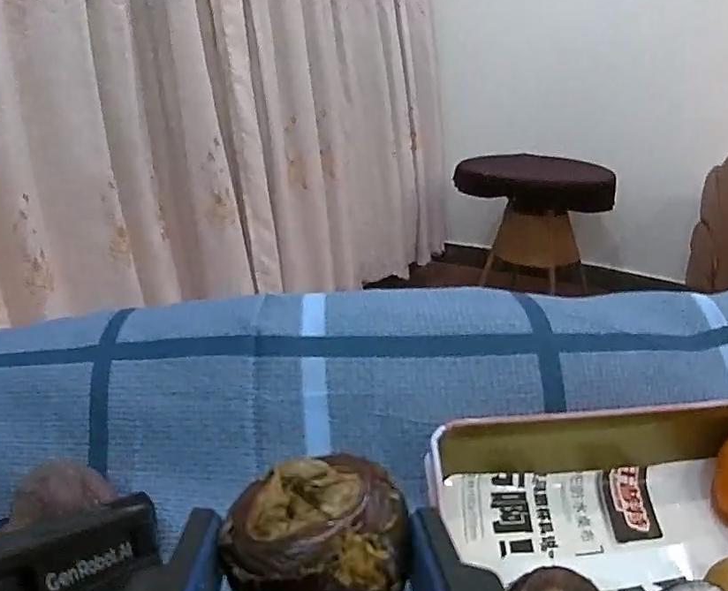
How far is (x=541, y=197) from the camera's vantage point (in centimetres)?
183.8

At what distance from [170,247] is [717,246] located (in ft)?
5.454

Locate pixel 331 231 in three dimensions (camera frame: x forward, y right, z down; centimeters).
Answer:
(182.4, -10.6, -21.9)

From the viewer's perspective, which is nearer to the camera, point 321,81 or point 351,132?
point 321,81

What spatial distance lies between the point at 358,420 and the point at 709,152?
94.17 inches

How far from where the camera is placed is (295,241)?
1.629 metres

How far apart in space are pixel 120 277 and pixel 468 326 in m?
1.027

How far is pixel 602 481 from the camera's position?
0.203 m

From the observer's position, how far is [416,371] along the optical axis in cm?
23.1

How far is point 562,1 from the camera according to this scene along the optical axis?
1.985 metres

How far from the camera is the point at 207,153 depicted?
3.942 ft

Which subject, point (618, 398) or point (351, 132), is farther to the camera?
point (351, 132)

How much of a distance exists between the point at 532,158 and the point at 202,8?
1.436 m

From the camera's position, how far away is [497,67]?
224.1 cm

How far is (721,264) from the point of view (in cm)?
146.2

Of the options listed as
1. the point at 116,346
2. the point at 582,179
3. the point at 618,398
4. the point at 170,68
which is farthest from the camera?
the point at 582,179

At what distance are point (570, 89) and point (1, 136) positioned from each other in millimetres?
2136

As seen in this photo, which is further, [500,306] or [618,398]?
[500,306]

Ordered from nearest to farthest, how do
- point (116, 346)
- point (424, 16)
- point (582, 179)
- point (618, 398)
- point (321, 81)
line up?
point (618, 398) → point (116, 346) → point (321, 81) → point (582, 179) → point (424, 16)

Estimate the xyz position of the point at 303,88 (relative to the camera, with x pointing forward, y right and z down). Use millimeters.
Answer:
(1556, -169, -633)

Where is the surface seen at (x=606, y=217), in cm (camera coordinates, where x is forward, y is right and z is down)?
(229.2, 110.5, -38.7)

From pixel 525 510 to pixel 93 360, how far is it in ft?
0.691

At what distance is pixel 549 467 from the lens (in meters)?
0.204
